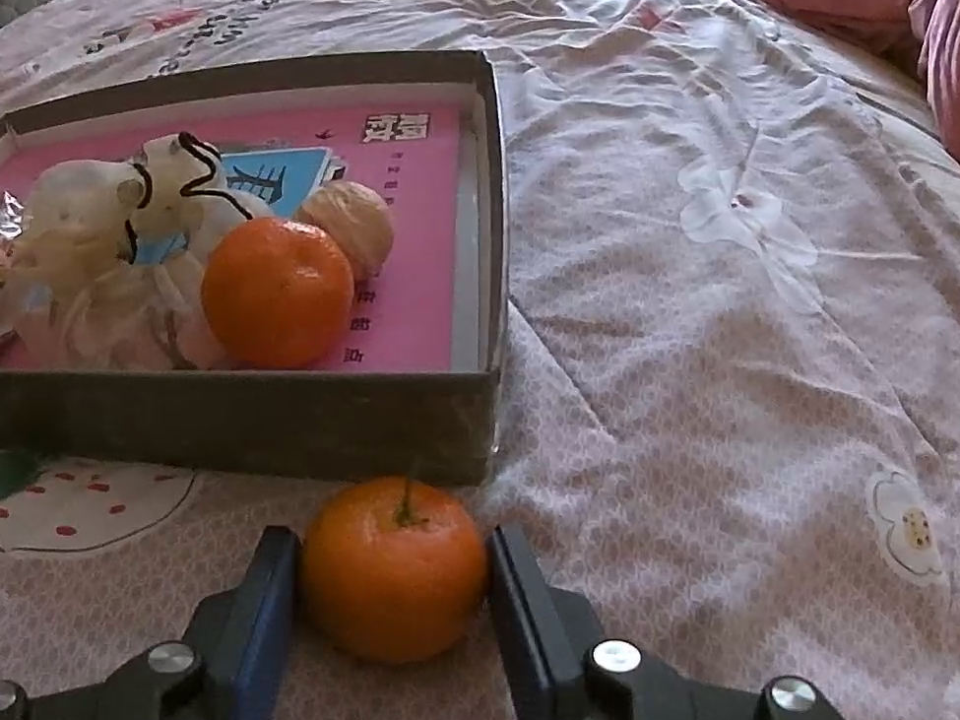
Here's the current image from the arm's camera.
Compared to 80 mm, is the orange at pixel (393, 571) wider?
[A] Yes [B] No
B
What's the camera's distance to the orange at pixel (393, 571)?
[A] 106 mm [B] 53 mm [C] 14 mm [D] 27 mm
A
